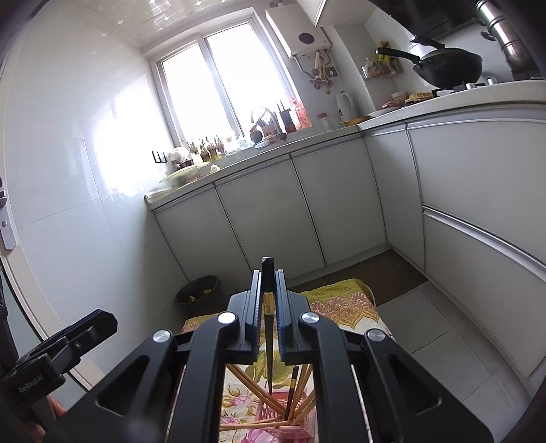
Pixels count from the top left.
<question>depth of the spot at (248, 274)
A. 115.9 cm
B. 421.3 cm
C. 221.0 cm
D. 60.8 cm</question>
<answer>A. 115.9 cm</answer>
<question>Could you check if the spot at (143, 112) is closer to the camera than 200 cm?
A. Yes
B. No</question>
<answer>A. Yes</answer>
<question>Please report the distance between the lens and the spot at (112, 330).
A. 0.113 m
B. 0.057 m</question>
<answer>A. 0.113 m</answer>
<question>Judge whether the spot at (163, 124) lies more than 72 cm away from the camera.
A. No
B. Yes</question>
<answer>B. Yes</answer>
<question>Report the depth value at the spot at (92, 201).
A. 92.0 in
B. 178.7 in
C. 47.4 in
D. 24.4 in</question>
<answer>D. 24.4 in</answer>
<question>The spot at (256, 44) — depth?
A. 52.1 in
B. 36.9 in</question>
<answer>A. 52.1 in</answer>
